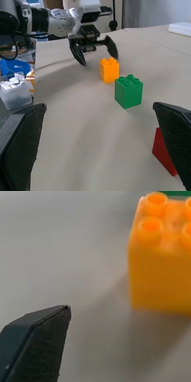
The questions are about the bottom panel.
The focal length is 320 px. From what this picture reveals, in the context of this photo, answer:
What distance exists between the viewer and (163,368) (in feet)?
0.391

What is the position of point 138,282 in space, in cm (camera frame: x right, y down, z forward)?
(1.8, -0.2, 12.9)

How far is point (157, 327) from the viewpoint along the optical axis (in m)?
0.132

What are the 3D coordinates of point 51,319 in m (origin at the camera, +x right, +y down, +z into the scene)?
(-0.011, 0.009, 0.088)

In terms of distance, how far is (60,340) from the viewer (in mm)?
94

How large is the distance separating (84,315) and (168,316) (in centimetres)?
3.7

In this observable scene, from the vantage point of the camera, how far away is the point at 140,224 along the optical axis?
119 millimetres

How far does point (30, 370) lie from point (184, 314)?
8.1 centimetres

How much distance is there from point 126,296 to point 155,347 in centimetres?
3.0

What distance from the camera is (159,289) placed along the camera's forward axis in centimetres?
12.9

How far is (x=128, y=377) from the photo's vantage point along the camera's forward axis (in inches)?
4.69

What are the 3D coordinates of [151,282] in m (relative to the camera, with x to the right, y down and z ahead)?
(0.022, -0.002, 0.127)

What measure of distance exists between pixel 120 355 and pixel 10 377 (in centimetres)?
6.7

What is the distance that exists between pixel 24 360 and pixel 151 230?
72 mm

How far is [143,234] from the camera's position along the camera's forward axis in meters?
0.115

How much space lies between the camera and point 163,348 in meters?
0.125

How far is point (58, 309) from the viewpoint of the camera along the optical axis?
3.82 inches
